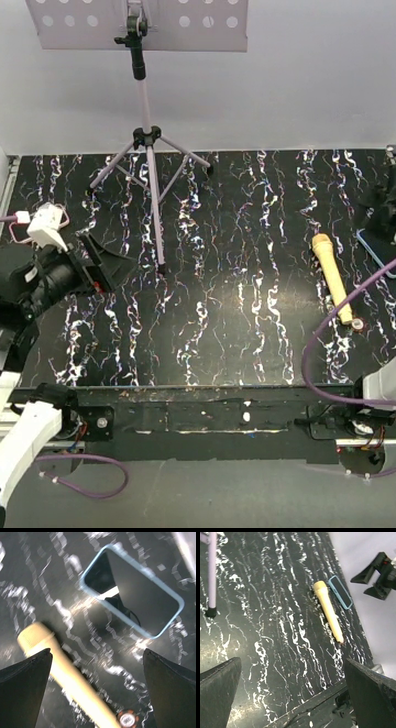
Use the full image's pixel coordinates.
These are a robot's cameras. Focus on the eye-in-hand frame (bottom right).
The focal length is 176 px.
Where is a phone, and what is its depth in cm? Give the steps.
Position in the image: (340, 591)
Edges: (331, 577), (349, 607)
Size in pixels = √((349 - 331)² + (607 - 577)²) = 35 px
Actual size ≈ 15.9 cm
Depth = focal length · actual size / size in pixels = 176 · 15.9 / 35 = 80.0 cm
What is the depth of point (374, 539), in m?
0.753
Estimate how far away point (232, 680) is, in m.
0.130
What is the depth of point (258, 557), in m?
0.531
